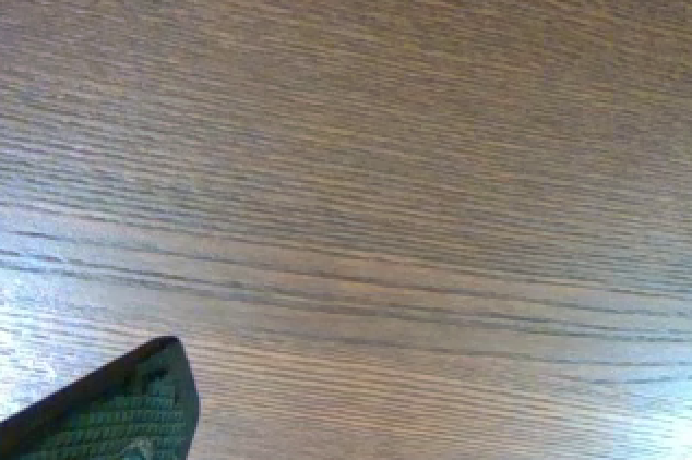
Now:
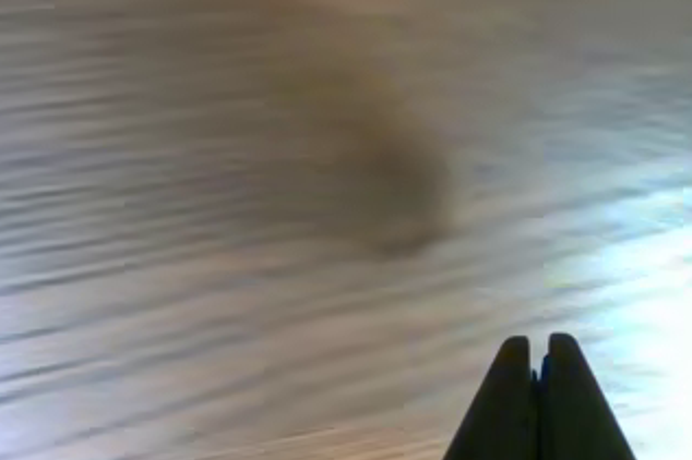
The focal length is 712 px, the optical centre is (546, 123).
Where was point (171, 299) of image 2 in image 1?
[664, 316]
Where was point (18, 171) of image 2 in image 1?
[645, 247]
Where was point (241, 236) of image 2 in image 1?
out of view
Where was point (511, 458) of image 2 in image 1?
on the gripper
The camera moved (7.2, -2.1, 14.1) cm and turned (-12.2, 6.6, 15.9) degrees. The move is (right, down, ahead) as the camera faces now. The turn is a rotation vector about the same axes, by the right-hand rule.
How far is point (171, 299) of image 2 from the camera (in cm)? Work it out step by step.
In image 1: (664, 316)
Lens distortion: small
Without the rotation = (664, 316) rotated by (12.2, -6.6, -15.9) degrees = (605, 133)
Parallax in x = 605 - 171 = 434 px
Pixels from centre = 605 - 546 = 59 px
Depth = (focal length × move right - pixels from centre × move ahead) / parallax = (712 × 7.2 - 59 × 14.1) / 434 = (5126.4 - 831.9) / 434 = 4294.5 / 434 = 9.9 cm
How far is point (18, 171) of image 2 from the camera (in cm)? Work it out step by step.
In image 1: (645, 247)
Lens distortion: too large to triangulate
Depth ≈ 8.5 cm
